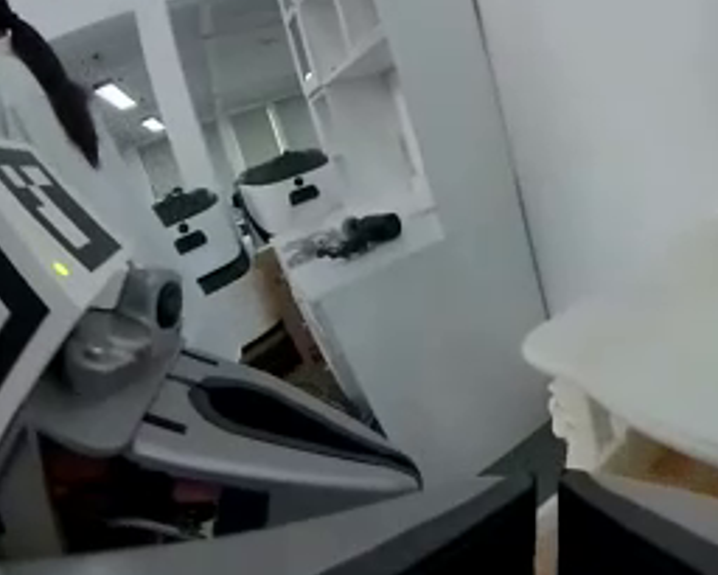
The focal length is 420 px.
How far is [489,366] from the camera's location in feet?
3.803

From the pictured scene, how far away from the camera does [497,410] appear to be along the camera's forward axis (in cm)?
120.0

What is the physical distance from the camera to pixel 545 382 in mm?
1232

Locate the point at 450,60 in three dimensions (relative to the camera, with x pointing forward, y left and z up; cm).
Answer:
(94.6, -18.5, 54.9)

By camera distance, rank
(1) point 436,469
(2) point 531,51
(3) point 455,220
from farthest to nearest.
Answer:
(1) point 436,469, (3) point 455,220, (2) point 531,51

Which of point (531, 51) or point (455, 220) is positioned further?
point (455, 220)

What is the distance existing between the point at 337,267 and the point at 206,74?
407.5cm

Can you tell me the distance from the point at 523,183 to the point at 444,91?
31.5 centimetres

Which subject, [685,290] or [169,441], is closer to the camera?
[169,441]

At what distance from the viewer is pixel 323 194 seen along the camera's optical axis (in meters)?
2.533

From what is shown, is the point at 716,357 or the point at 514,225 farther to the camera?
the point at 514,225

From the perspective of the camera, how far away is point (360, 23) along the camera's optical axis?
1139 millimetres

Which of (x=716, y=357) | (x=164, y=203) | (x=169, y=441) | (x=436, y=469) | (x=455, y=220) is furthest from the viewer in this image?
(x=164, y=203)

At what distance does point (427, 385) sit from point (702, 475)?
820 mm

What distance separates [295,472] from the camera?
5.43 inches

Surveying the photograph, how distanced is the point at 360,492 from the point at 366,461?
17mm

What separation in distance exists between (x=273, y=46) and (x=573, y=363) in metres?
5.119

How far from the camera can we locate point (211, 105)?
4.616m

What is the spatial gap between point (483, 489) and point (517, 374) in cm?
119.9

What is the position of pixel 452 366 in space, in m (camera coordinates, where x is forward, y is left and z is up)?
(1.127, -0.241, -0.213)

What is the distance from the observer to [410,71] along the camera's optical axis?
3.063 ft

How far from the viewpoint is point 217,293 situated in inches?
93.73

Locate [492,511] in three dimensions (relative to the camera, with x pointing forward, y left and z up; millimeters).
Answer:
(83, -25, -49)
